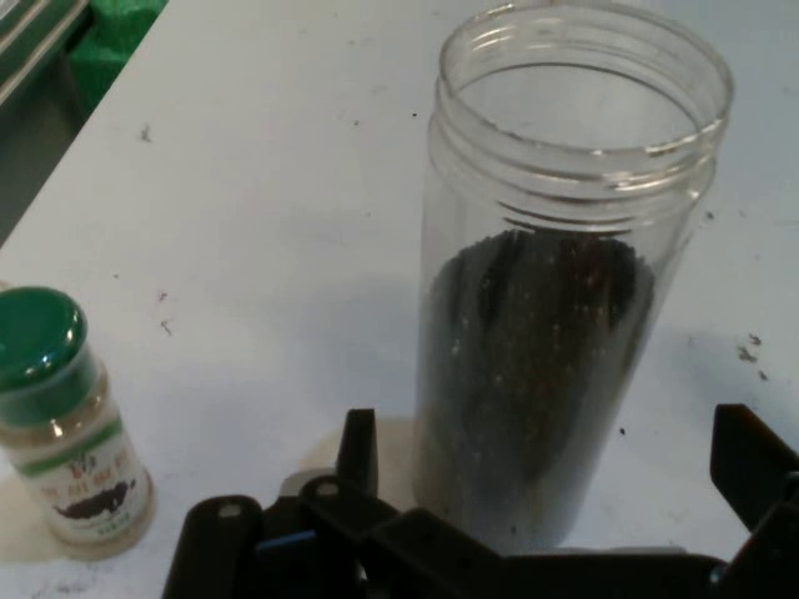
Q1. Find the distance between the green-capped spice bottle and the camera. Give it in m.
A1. 0.222

